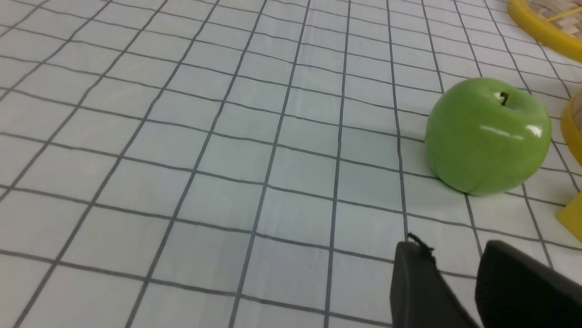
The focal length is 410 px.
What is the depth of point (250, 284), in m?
0.219
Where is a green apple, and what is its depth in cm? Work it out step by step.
Position in the image: (489, 125)
Edges: (460, 190), (512, 86)
Apparent size = sqrt((512 - 460)^2 + (190 - 86)^2) = 116 px
Real size ≈ 7.7 cm
Distance = focal length * real size / apparent size = 410 * 7.7 / 116 = 27.2 cm
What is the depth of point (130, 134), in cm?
27.9
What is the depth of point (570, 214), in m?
0.290
